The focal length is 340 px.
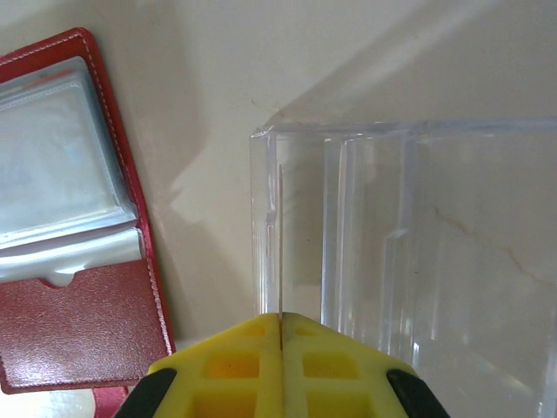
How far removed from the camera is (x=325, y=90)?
12.8 centimetres

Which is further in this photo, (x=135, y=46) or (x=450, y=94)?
(x=135, y=46)

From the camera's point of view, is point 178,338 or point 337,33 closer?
point 337,33

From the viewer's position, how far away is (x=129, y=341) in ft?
0.524

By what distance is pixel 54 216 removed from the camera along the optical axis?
0.491 feet

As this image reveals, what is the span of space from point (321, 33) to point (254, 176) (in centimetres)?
5.9

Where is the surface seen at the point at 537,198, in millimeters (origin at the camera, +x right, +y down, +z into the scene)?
(92, -4, 120)

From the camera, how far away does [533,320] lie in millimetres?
128

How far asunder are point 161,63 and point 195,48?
0.052 ft

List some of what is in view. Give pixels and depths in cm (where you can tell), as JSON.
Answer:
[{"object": "wallet", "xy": [83, 323], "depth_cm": 16.3}, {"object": "card", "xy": [280, 245], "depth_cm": 14.1}, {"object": "clear box", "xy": [418, 262]}]

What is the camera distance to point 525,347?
5.14 inches

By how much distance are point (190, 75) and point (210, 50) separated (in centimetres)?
1.3

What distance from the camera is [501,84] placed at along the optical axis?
116 mm

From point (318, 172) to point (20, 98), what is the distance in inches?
5.04

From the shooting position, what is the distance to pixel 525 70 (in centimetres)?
11.4

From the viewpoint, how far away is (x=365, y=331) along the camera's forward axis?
0.141 metres

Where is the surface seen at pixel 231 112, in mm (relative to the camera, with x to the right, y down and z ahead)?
(-18, -39, 137)

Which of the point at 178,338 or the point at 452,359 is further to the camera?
the point at 178,338
